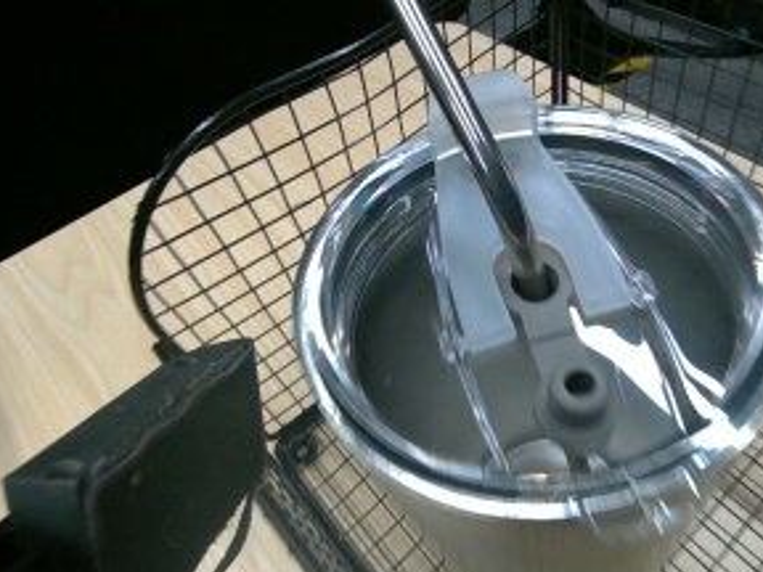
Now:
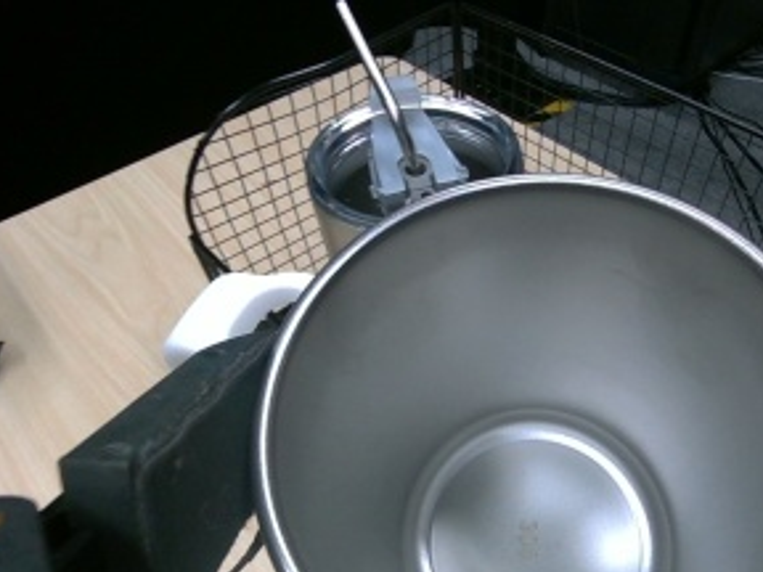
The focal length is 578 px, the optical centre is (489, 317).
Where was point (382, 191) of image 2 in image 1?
[467, 347]
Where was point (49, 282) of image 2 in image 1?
[25, 358]
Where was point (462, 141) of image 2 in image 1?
[614, 192]
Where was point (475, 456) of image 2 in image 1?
out of view
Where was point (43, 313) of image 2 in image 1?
[15, 406]
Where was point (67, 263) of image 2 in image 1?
[49, 330]
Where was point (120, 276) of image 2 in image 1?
[111, 349]
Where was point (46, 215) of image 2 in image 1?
[30, 263]
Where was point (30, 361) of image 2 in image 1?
out of view
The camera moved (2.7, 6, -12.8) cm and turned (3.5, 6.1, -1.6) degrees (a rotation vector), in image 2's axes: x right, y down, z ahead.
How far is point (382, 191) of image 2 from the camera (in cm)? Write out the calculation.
Match in image 1: (467, 347)
Lens distortion: small
Without the rotation = (467, 347) rotated by (-3.5, -6.1, 1.6) degrees = (403, 382)
Shift in y = 382 − 191 = 191 px
Pixels from centre = 382 − 317 = 65 px
Depth = (focal length × move down − pixels from centre × move ahead) ÷ shift = (578 × 6 − 65 × (-12.8)) ÷ 191 = (3468 − (-832)) ÷ 191 = 4300 ÷ 191 = 22.5 cm
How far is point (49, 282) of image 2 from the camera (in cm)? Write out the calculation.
Match in image 1: (25, 358)
Lens distortion: small
Without the rotation = (25, 358) rotated by (-3.5, -6.1, 1.6) degrees = (-91, 384)
Shift in x = -91 − 49 = -140 px
Pixels from centre = -91 − 489 = -580 px
Depth = (focal length × move right − pixels from centre × move ahead) ÷ shift = (578 × 2.7 − (-580) × (-12.8)) ÷ (-140) = (1560.6 − 7424) ÷ (-140) = -5863.4 ÷ (-140) = 41.9 cm
